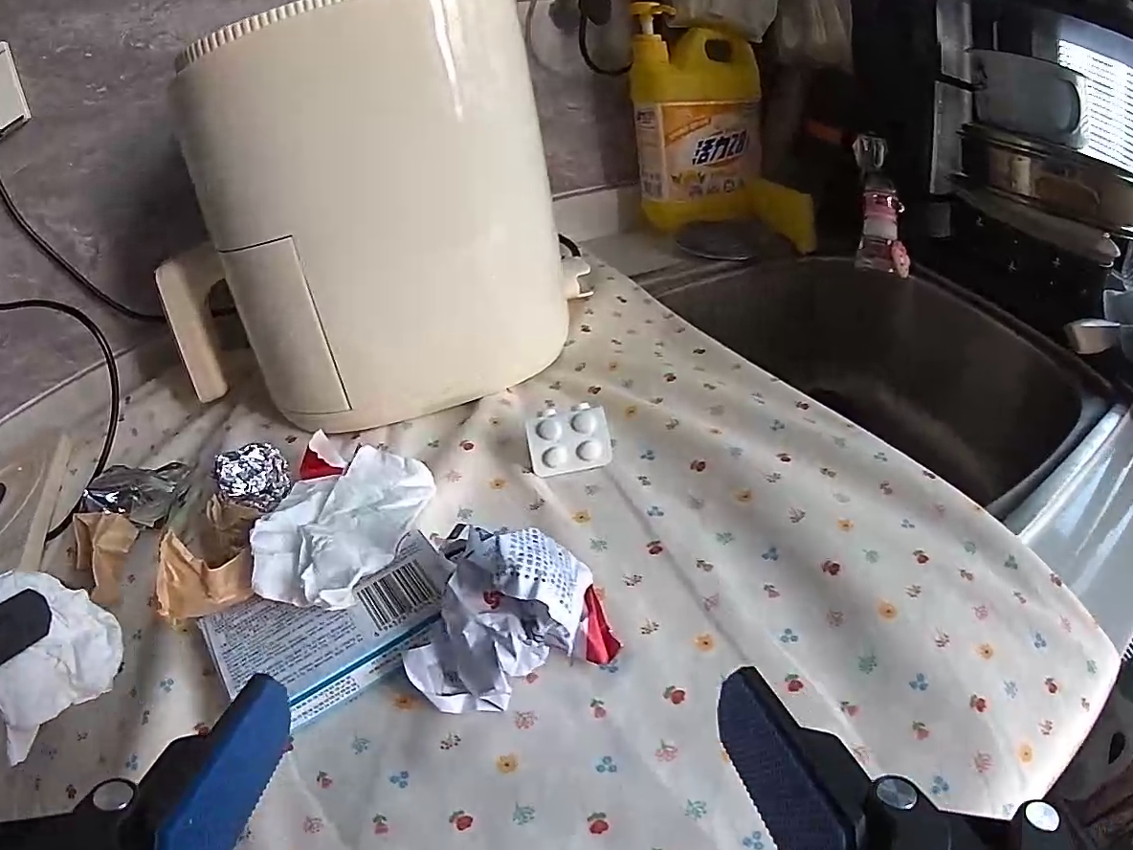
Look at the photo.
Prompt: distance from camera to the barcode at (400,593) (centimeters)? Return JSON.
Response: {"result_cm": 23.1}

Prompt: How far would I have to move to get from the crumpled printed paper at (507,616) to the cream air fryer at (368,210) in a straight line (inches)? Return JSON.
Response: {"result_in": 8.2}

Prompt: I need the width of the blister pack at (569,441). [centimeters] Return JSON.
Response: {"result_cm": 4.3}

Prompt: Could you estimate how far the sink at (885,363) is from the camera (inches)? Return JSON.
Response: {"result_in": 19.0}

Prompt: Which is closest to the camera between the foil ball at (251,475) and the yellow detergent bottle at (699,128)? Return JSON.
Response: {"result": "foil ball"}

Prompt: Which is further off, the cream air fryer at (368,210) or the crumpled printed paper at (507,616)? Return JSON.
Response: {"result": "cream air fryer"}

